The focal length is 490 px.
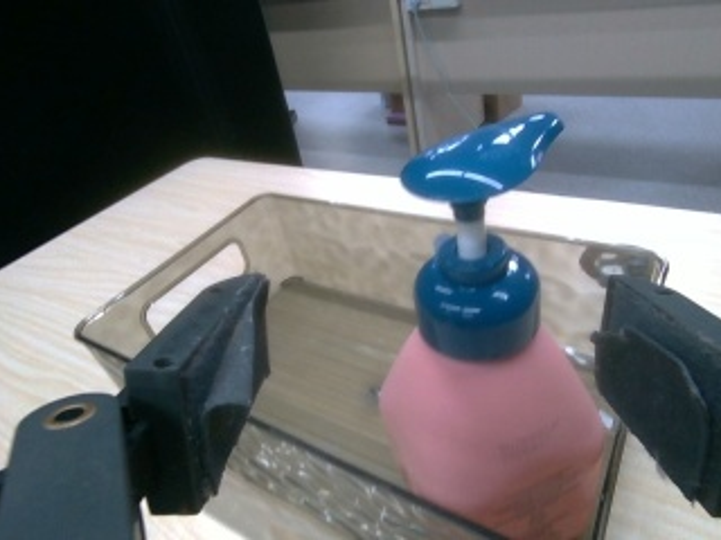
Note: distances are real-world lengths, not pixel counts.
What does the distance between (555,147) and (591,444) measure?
6.509ft

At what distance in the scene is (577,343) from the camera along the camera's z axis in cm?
27.9

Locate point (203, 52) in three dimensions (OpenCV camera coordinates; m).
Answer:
(-0.428, -0.598, 1.363)

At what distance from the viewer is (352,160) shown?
7.087 ft

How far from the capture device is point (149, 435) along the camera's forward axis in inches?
2.68

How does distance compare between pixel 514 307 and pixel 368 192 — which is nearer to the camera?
pixel 514 307

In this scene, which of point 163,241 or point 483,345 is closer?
point 483,345

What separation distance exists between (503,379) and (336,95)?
2.98 m

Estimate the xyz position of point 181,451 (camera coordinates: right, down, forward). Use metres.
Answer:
(-0.025, 0.025, 0.069)

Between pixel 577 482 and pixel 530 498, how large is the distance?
0.84 inches

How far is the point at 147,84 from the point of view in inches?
50.22

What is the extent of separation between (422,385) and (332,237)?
0.670 feet

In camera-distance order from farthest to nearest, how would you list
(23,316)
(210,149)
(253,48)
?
(210,149)
(253,48)
(23,316)

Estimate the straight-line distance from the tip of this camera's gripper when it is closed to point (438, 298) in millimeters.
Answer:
29

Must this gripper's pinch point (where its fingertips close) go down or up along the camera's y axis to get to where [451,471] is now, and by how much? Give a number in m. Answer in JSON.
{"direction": "down", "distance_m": 0.055}

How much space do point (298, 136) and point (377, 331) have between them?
2.35 metres

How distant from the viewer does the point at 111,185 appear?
3.998ft

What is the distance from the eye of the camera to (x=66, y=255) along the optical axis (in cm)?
51.0

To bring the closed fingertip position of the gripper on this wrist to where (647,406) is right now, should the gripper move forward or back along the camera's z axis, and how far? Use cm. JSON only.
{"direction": "back", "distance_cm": 3.0}

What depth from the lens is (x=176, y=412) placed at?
67mm

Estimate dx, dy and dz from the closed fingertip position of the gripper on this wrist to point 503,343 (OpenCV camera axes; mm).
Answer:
(26, 14, 25)

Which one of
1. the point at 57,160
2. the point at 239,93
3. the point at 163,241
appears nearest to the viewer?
the point at 163,241

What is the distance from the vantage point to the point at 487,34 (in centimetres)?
145.1

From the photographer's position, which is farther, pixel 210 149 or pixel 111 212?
pixel 210 149

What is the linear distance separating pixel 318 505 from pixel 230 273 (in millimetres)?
246

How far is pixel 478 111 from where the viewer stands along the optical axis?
199.1cm

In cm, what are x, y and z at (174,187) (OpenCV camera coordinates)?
(-22.2, -9.9, 59.9)
